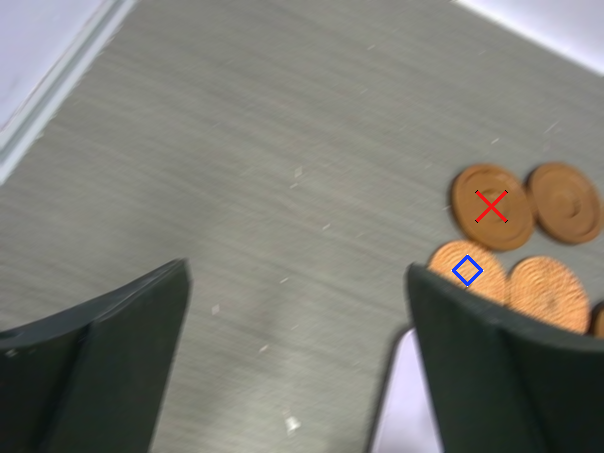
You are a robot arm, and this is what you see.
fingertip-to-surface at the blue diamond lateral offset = 18cm to the right
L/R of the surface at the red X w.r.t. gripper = right
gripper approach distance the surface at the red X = 22cm
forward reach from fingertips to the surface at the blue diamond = 14cm
